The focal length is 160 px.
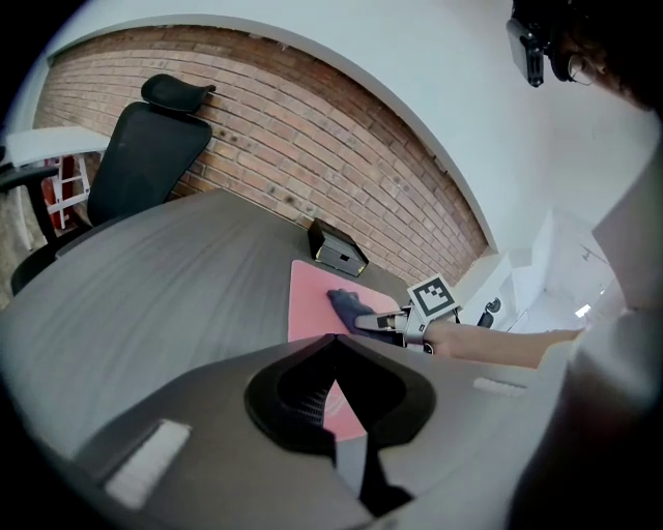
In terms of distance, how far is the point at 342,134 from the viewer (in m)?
0.550

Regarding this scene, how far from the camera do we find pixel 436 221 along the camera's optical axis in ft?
2.767

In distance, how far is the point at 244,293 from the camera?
0.245 meters

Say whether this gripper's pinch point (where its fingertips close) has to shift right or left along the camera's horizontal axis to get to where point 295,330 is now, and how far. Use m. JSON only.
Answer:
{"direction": "left", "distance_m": 0.071}

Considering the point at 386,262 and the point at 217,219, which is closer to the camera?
the point at 217,219

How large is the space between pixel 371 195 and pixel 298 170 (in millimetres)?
352

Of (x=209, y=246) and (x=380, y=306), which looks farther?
(x=380, y=306)

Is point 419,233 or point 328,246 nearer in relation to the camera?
point 328,246

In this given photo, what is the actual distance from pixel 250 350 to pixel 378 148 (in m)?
0.820

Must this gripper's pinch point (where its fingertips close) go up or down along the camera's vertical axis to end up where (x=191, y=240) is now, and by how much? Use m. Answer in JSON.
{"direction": "up", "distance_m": 0.096}

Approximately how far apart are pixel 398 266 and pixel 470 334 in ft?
2.636

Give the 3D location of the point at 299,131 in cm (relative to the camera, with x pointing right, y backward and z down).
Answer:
(-13.6, -52.0, -52.8)

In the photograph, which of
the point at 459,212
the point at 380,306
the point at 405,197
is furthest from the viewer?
the point at 459,212

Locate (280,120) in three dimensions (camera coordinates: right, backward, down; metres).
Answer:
(-0.214, -0.482, -0.568)

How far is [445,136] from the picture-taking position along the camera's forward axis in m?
0.483

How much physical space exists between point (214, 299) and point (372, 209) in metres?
0.733

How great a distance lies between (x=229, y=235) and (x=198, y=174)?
490mm

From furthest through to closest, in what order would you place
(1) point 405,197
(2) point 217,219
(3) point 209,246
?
(1) point 405,197
(2) point 217,219
(3) point 209,246

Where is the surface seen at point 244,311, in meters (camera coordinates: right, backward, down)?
(-0.137, -0.218, 0.077)

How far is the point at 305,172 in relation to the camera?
1.994ft

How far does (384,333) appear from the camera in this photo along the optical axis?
0.889 feet

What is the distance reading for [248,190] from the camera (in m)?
0.596

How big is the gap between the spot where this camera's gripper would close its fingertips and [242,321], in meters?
0.172

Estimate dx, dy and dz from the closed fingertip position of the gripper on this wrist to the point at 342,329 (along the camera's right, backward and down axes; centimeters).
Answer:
(1.1, -19.9, 8.9)

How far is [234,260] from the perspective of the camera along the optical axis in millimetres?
290

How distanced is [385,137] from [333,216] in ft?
1.477

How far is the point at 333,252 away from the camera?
0.513 m
